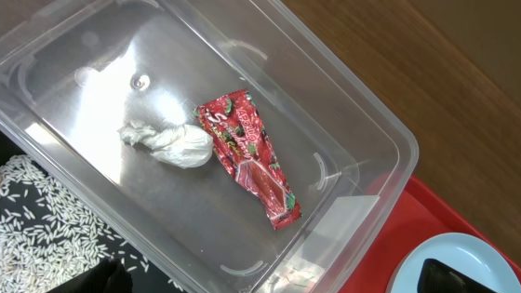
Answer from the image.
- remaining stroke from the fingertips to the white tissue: 0.157 meters.
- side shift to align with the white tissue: 0.077 meters to the left.
